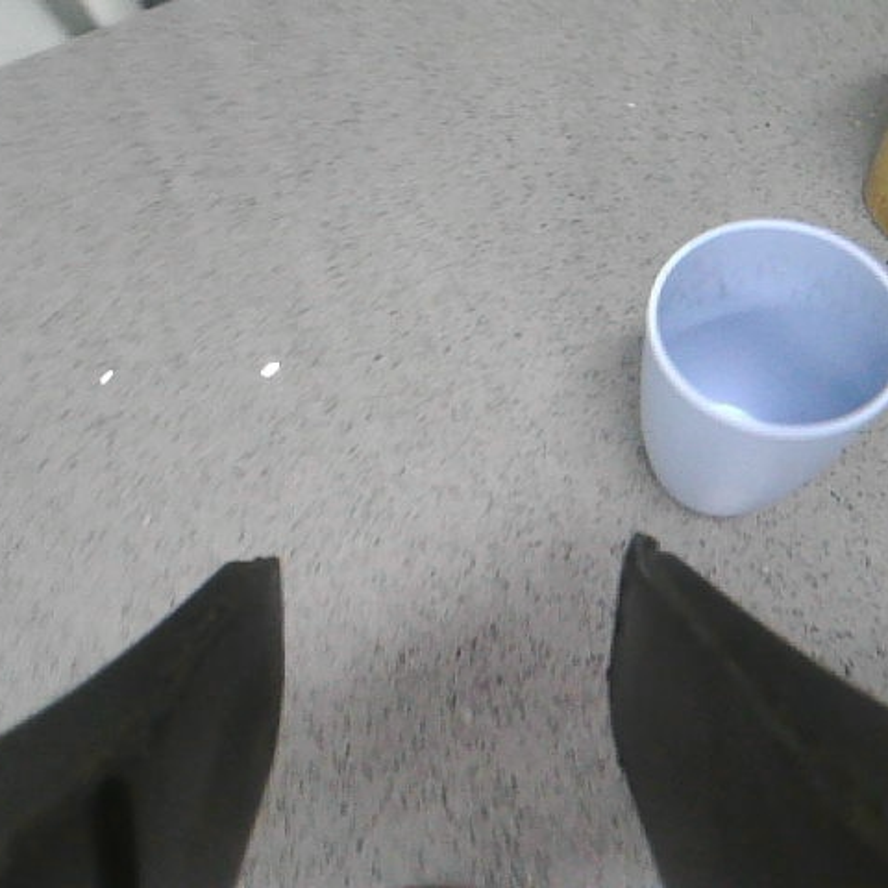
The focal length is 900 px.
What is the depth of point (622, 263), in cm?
42.0
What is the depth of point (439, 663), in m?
0.34
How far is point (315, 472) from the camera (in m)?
0.38
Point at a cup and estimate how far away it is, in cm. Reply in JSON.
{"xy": [781, 332], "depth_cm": 32.6}
